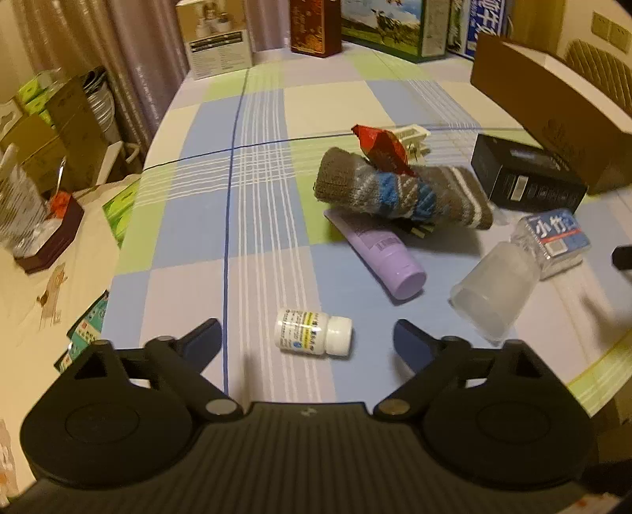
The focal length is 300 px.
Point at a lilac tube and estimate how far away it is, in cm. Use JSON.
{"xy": [380, 248], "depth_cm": 20.9}
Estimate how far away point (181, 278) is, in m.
0.236
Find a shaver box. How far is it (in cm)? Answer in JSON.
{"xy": [521, 177], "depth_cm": 22.9}
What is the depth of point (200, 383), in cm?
6.9
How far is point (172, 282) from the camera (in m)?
0.234
